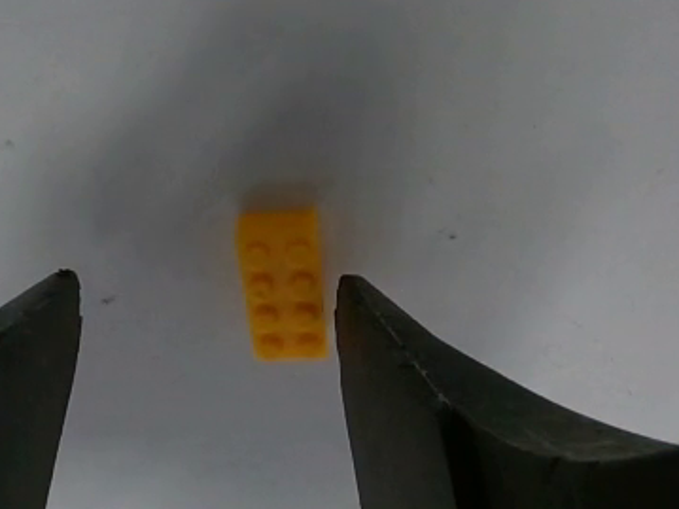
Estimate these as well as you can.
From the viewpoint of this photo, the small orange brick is fifteen centimetres away.
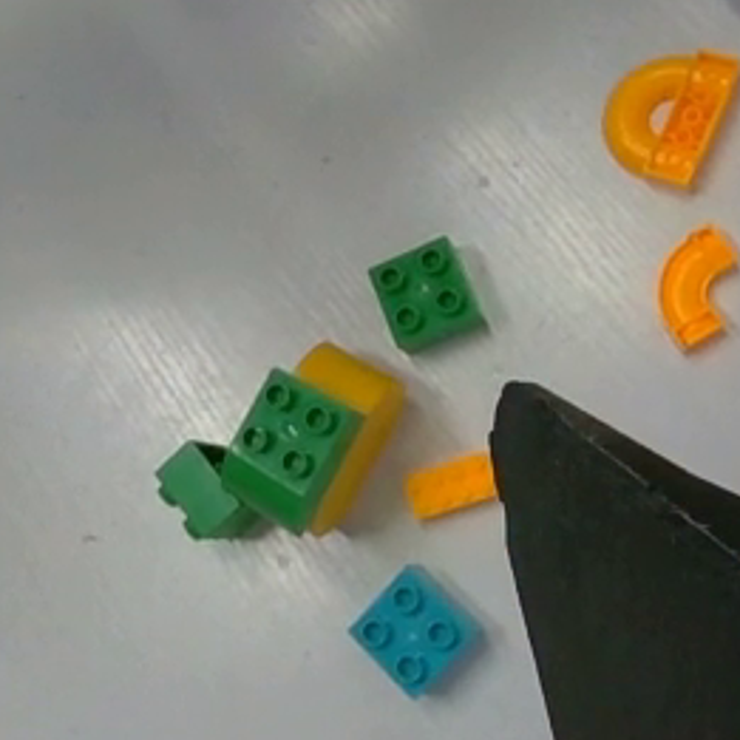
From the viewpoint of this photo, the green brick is forty centimetres away.
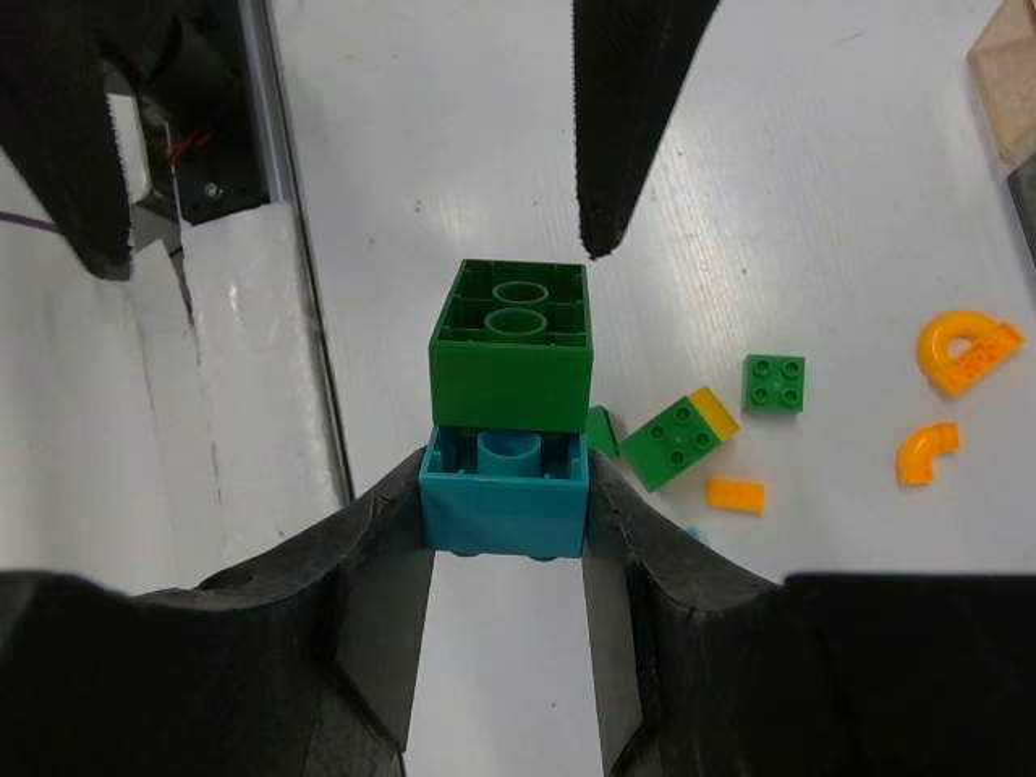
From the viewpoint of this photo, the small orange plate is thirty-seven centimetres away.
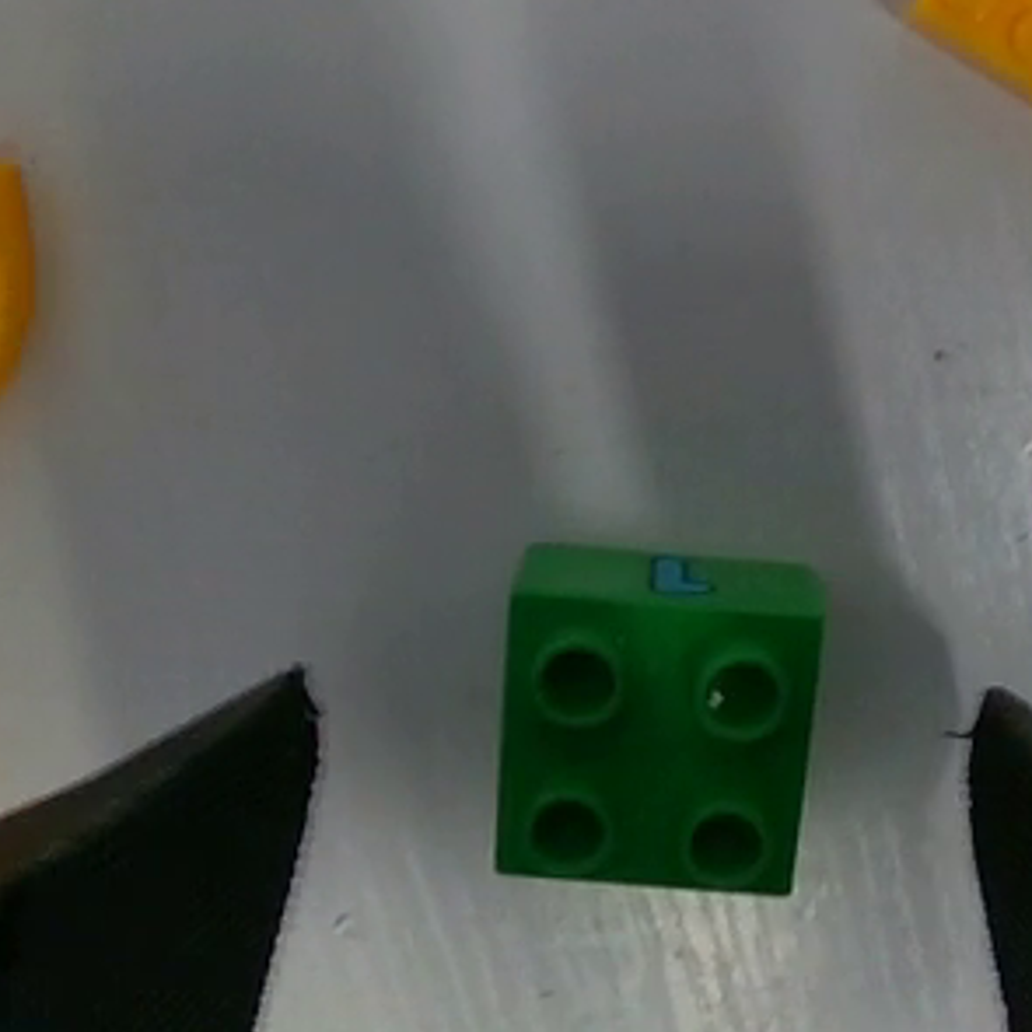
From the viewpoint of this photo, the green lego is fourteen centimetres away.
